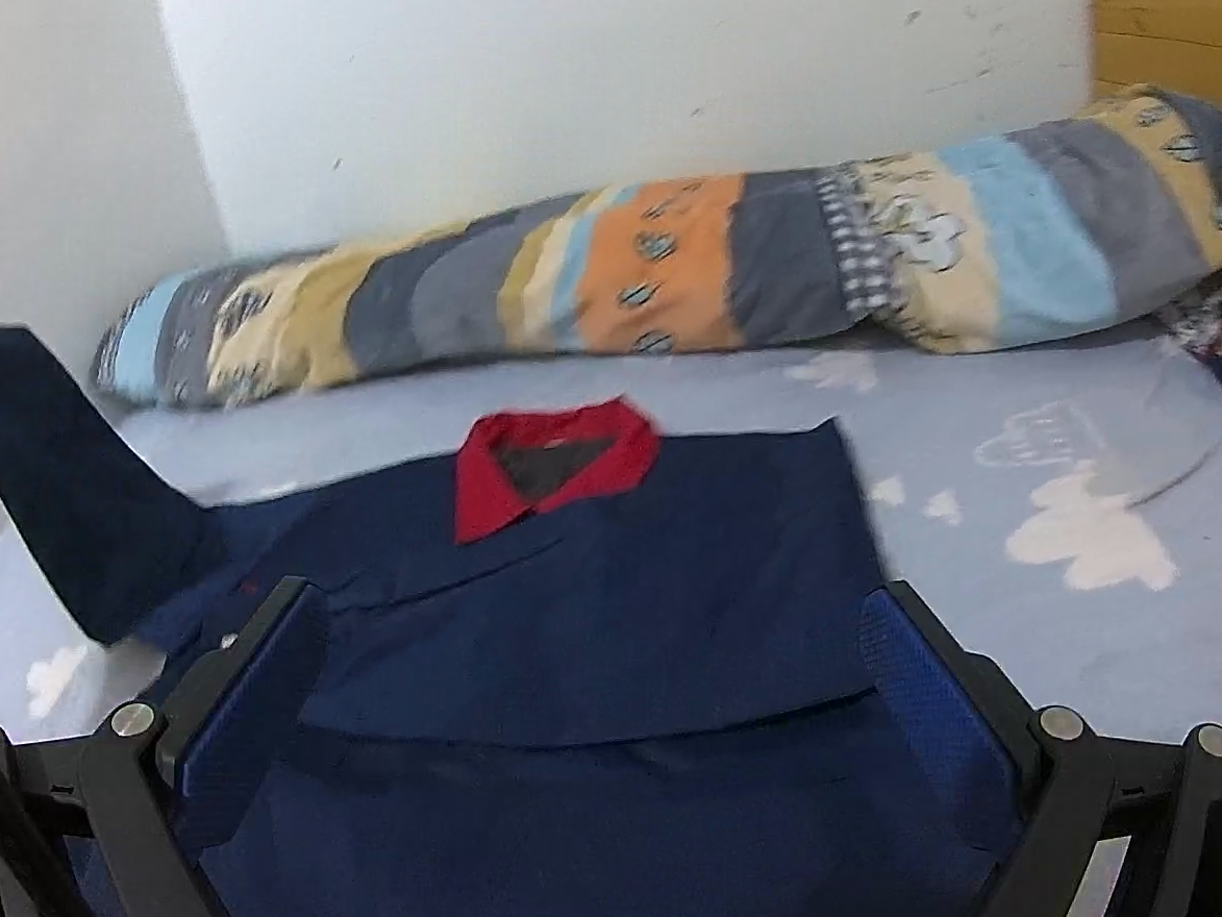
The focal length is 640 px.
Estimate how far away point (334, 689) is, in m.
0.36
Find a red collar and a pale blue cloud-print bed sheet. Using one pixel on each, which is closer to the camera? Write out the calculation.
Red collar: pixel (487, 504), depth ≈ 50.4 cm
Pale blue cloud-print bed sheet: pixel (1094, 518), depth ≈ 33.8 cm
Compare the depths: 33.8 < 50.4
Answer: pale blue cloud-print bed sheet
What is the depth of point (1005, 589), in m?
0.32
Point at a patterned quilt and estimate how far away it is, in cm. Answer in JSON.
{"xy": [1048, 231], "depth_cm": 52.0}
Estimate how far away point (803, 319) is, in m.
0.61
